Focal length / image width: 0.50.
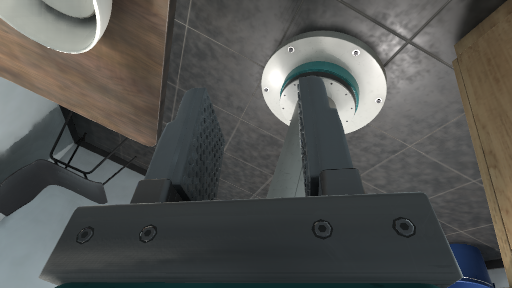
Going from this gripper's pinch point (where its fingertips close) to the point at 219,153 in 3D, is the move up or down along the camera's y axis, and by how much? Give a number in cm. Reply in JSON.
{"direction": "down", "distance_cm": 2.0}

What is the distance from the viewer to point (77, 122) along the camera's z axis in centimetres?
218.9

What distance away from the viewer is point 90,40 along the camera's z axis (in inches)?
10.50

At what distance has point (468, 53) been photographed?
0.818 m

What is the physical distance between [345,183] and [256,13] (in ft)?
3.570

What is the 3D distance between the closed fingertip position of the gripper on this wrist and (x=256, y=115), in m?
1.344

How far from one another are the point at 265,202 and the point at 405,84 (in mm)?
1191

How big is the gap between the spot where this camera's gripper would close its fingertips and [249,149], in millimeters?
1605

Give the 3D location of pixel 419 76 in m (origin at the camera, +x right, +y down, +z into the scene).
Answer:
(0.634, -0.262, 1.021)

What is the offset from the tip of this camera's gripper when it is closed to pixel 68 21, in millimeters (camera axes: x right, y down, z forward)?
(-204, -118, 155)

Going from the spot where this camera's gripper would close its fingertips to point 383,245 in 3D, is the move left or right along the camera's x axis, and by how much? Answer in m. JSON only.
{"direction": "right", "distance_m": 0.027}

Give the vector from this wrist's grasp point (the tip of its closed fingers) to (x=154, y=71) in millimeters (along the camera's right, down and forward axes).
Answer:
(-138, -83, 225)

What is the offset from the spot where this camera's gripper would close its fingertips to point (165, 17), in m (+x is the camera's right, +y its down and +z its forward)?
(-0.099, -0.122, 0.156)

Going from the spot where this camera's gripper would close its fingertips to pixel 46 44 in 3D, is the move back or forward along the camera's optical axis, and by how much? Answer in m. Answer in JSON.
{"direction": "forward", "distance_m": 0.145}

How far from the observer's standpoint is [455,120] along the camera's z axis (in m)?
1.117

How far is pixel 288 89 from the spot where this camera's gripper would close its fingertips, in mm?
986

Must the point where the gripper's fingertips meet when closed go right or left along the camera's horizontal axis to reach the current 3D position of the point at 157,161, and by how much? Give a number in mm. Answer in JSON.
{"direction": "left", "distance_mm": 35}

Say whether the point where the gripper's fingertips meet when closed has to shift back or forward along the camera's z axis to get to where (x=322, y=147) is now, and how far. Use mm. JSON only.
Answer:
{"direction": "back", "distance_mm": 46}

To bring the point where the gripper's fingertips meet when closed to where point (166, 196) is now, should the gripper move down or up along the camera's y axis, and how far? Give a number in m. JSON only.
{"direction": "down", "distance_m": 0.031}

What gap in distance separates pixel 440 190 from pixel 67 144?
2.808 metres
